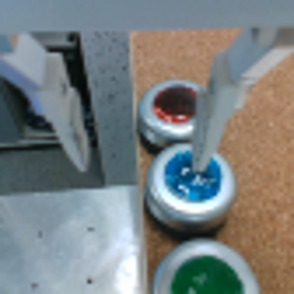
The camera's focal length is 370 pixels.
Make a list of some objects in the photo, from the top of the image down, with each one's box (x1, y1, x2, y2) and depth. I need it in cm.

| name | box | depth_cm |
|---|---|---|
| perforated metal plate | [80, 32, 136, 186] | 109.9 |
| blue and silver jar | [144, 144, 238, 234] | 25.7 |
| perforated metal plate | [0, 186, 144, 294] | 72.6 |
| green and silver jar | [150, 238, 259, 294] | 23.1 |

